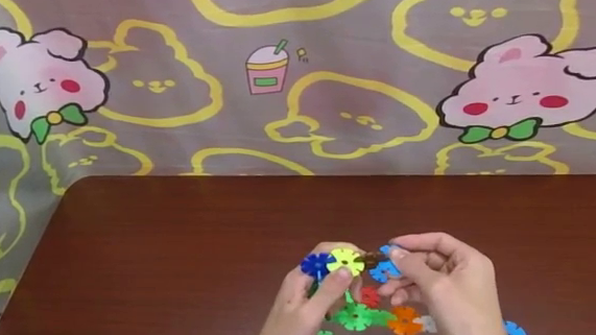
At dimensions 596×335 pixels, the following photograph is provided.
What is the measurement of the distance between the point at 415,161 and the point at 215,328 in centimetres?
39.1

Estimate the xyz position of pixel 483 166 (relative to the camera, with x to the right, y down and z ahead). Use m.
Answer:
(0.274, -0.001, 0.758)

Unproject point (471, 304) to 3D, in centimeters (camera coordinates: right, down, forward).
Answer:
(13.0, 11.5, 38.4)

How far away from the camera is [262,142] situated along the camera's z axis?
72.7cm

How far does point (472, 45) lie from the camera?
0.57 m

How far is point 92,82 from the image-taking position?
2.135 ft

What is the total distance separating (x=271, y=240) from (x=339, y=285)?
1.091ft

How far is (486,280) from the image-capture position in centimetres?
39.9

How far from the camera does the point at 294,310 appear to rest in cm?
41.4

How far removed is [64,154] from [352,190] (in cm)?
46.3

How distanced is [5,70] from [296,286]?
48.3 cm

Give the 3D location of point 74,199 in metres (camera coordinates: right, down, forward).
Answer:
(-0.375, 0.059, 0.793)

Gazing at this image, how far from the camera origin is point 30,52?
0.62m

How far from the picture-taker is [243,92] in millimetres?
643

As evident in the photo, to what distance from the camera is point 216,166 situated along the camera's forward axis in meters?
0.79

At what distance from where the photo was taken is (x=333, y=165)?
0.78m
